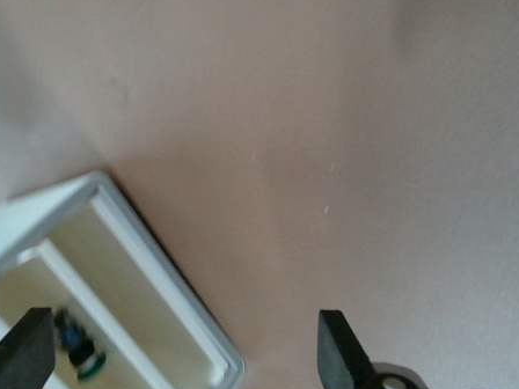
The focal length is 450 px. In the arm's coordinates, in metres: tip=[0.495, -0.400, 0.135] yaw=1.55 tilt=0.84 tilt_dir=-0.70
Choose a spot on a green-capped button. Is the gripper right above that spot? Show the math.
Green-capped button: pixel (81, 347)
Spot straight below the gripper: (338, 135)
Gap right in the image ≈ -0.211 m
Gap up in the image ≈ -0.323 m
Image right, in the arm's axes = (cos(yaw), sin(yaw)) = (cos(1.55), sin(1.55)) = (0.021, 1.000)
Image up, in the arm's axes = (-sin(yaw), cos(yaw)) = (-1.000, 0.021)
Move = gap right × image right + gap up × image up = -0.211 × (0.021, 1.000) + (-0.323) × (-1.000, 0.021) = (0.319, -0.218) m
New position = tip + move = (0.495, -0.400) + (0.319, -0.218) = (0.814, -0.618) m
Length of the move = √(0.319² + (-0.218)²) = 0.386 m
Lined up (within 0.02 m)? 0.386 ≥ 0.02, so no
